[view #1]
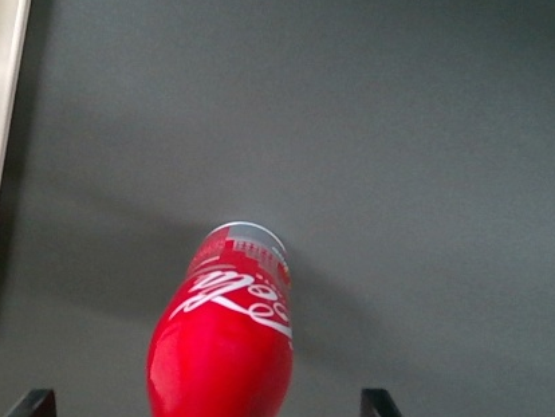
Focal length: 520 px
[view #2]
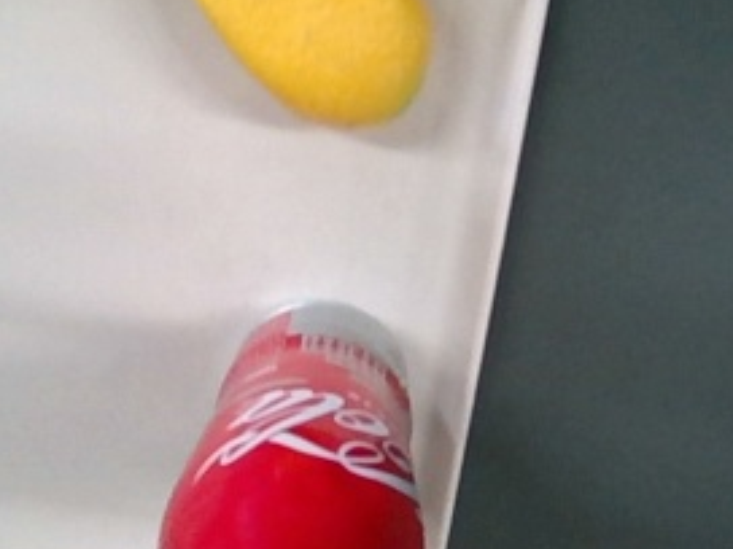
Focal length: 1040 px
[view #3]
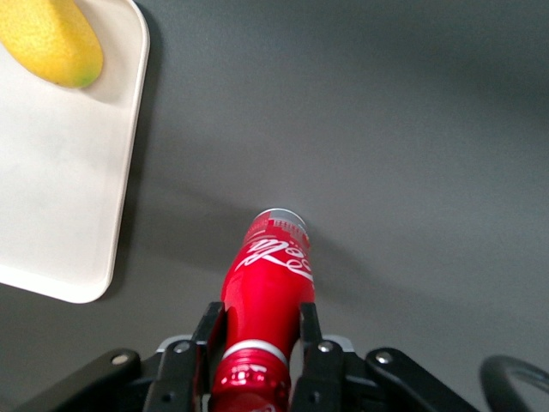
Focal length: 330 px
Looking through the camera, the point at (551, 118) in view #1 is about 26.9 cm away.
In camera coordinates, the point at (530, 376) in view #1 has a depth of 30.0 cm.
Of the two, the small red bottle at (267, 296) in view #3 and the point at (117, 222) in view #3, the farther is the point at (117, 222) in view #3.
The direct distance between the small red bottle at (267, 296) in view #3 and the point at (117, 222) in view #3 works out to 19.5 cm.
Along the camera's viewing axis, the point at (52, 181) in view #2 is 29.3 cm out.
